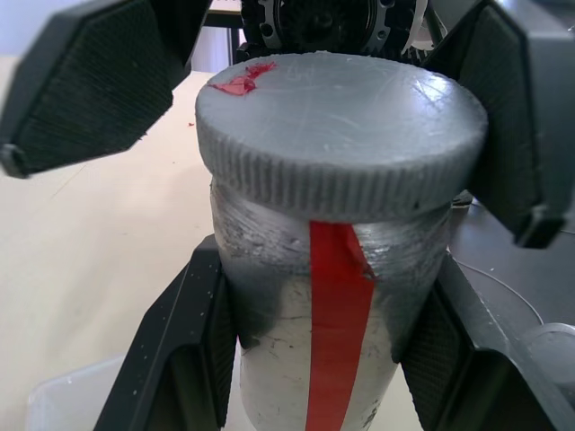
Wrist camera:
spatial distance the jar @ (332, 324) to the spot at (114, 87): 2.2 inches.
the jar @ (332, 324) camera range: 2.4 inches.
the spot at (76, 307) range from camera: 9.6 inches.
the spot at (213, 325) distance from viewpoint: 2.4 inches.
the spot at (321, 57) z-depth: 2.9 inches.
